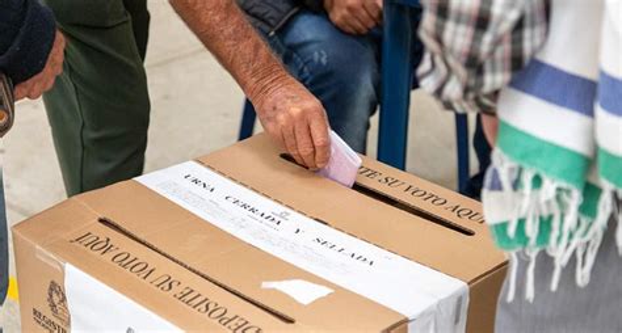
### How far do you reckon the ballot box slot near column 193, row 270 is from the white ballot paper near column 341, row 163?
[A] 0.25m [B] 0.18m
[A]

